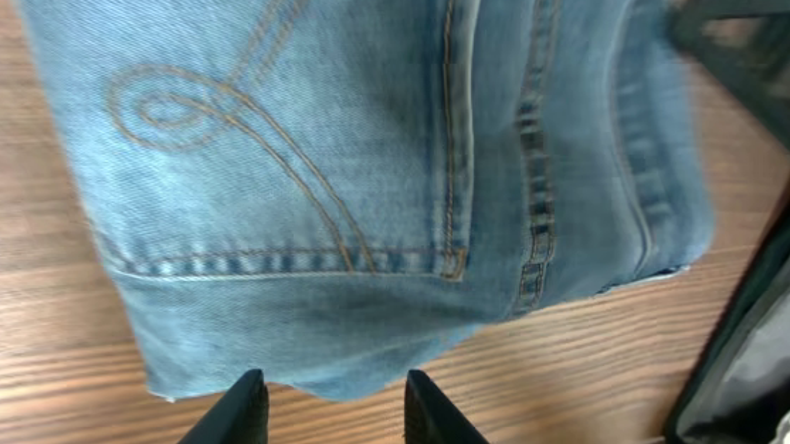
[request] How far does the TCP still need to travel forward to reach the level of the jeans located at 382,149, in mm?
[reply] 109
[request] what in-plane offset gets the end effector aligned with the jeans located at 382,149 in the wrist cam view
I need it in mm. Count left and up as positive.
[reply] [-18, +20]
